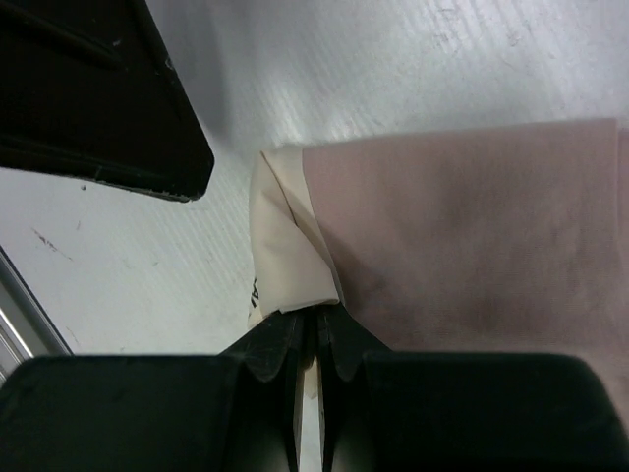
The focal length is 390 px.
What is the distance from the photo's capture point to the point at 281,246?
0.131 metres

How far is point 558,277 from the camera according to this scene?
0.120 metres

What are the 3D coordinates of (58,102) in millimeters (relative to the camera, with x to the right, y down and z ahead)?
(-50, -26, 75)

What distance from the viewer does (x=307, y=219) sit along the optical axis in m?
0.138

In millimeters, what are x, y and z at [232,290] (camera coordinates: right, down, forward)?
(-36, 25, 175)

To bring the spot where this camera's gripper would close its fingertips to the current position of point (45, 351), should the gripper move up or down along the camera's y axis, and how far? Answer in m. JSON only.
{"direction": "down", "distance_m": 0.056}

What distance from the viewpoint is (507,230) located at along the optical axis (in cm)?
12.1

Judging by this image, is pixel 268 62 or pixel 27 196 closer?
pixel 268 62

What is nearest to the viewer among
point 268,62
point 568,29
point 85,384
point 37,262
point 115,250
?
point 85,384

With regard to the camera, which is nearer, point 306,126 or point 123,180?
point 123,180

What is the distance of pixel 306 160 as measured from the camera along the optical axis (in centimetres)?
13.9

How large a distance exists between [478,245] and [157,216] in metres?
0.135

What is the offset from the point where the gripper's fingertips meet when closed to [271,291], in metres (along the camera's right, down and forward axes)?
(-0.010, -0.001, -0.030)

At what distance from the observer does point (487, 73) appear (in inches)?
4.53

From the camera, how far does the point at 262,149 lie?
148 millimetres

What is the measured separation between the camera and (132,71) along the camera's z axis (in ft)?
0.272

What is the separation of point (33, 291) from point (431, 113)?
0.790ft

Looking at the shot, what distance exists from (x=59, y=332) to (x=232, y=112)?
0.183m

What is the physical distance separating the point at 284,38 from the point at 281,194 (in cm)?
5.3

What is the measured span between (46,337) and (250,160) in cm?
19.2

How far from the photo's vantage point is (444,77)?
0.119 m

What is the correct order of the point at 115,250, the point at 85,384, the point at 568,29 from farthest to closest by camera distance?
1. the point at 115,250
2. the point at 568,29
3. the point at 85,384

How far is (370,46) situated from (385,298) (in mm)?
84

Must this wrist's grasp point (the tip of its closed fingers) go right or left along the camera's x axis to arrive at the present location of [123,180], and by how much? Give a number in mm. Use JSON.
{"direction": "left", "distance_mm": 41}

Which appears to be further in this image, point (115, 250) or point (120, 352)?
point (120, 352)

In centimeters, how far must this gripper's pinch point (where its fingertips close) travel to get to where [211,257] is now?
4.9

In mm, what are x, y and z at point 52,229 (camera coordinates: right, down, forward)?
(-139, -3, 204)
